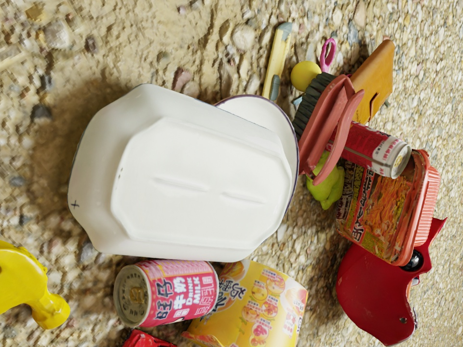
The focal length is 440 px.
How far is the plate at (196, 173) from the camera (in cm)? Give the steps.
Edges: (70, 173), (296, 173)
Physical size: about 22.5 cm
Size in pixels = 296 - 70 = 226 px
Depth = focal length * physical size / size in pixels = 440 * 22.5 / 226 = 43.8 cm
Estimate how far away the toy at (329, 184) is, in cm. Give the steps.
Edges: (325, 150), (325, 210)
Physical size: about 9.1 cm
Size in pixels = 210 - 150 = 60 px
Depth = focal length * physical size / size in pixels = 440 * 9.1 / 60 = 66.7 cm
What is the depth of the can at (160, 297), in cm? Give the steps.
Edges: (113, 298), (218, 283)
Physical size: about 11.2 cm
Size in pixels = sqrt((218 - 113)^2 + (298 - 283)^2) = 106 px
Depth = focal length * physical size / size in pixels = 440 * 11.2 / 106 = 46.5 cm
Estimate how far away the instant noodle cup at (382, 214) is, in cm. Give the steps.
Edges: (411, 152), (411, 256)
Physical size: about 15.6 cm
Size in pixels = 256 - 152 = 104 px
Depth = focal length * physical size / size in pixels = 440 * 15.6 / 104 = 66.0 cm
